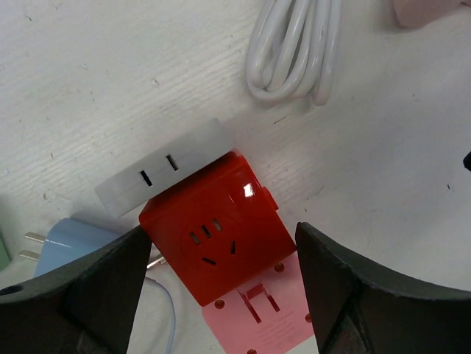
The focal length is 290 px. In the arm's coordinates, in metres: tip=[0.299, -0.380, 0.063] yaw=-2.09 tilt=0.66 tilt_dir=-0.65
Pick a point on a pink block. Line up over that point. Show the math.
Pink block: at (257, 317)
Where the gripper would land: (224, 226)
Error right in the image ≈ 0.019 m
Error up in the image ≈ -0.056 m
Image right, in the arm's axes = (cos(yaw), sin(yaw)) = (cos(-2.09), sin(-2.09)) = (-0.496, -0.868)
Image up, in the arm's axes = (-sin(yaw), cos(yaw)) = (0.868, -0.496)
Move = error right * image right + error up * image up = 0.019 * (-0.496, -0.868) + (-0.056) * (0.868, -0.496) = (-0.058, 0.011) m
New position = tip + move = (0.299, -0.380) + (-0.058, 0.011) = (0.241, -0.369) m
Distance to move = sqrt((-0.058)^2 + 0.011^2) = 0.059 m
Lined up before the move (within 0.02 m)? 0.059 >= 0.02, so no
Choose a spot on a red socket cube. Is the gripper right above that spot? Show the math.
Red socket cube: at (213, 236)
Where the gripper would land: (224, 226)
Error right in the image ≈ -0.005 m
Error up in the image ≈ -0.001 m
Image right, in the arm's axes = (cos(yaw), sin(yaw)) = (cos(-2.09), sin(-2.09)) = (-0.496, -0.868)
Image up, in the arm's axes = (-sin(yaw), cos(yaw)) = (0.868, -0.496)
Move = error right * image right + error up * image up = -0.005 * (-0.496, -0.868) + (-0.001) * (0.868, -0.496) = (0.002, 0.005) m
New position = tip + move = (0.299, -0.380) + (0.002, 0.005) = (0.301, -0.375) m
Distance to move = sqrt(0.002^2 + 0.005^2) = 0.005 m
Lined up (within 0.02 m)? 0.005 < 0.02, so yes
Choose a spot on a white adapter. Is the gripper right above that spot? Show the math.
White adapter: at (165, 166)
Where the gripper would land: (224, 226)
Error right in the image ≈ -0.025 m
Error up in the image ≈ 0.035 m
Image right, in the arm's axes = (cos(yaw), sin(yaw)) = (cos(-2.09), sin(-2.09)) = (-0.496, -0.868)
Image up, in the arm's axes = (-sin(yaw), cos(yaw)) = (0.868, -0.496)
Move = error right * image right + error up * image up = -0.025 * (-0.496, -0.868) + 0.035 * (0.868, -0.496) = (0.043, 0.004) m
New position = tip + move = (0.299, -0.380) + (0.043, 0.004) = (0.342, -0.376) m
Distance to move = sqrt(0.043^2 + 0.004^2) = 0.043 m
Lined up (within 0.02 m)? 0.043 >= 0.02, so no
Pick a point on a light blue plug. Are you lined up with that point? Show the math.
Light blue plug: at (70, 236)
Where the gripper would land: (224, 226)
Error right in the image ≈ -0.088 m
Error up in the image ≈ -0.012 m
Image right, in the arm's axes = (cos(yaw), sin(yaw)) = (cos(-2.09), sin(-2.09)) = (-0.496, -0.868)
Image up, in the arm's axes = (-sin(yaw), cos(yaw)) = (0.868, -0.496)
Move = error right * image right + error up * image up = -0.088 * (-0.496, -0.868) + (-0.012) * (0.868, -0.496) = (0.033, 0.082) m
New position = tip + move = (0.299, -0.380) + (0.033, 0.082) = (0.332, -0.298) m
Distance to move = sqrt(0.033^2 + 0.082^2) = 0.088 m
Lined up (within 0.02 m)? 0.088 >= 0.02, so no
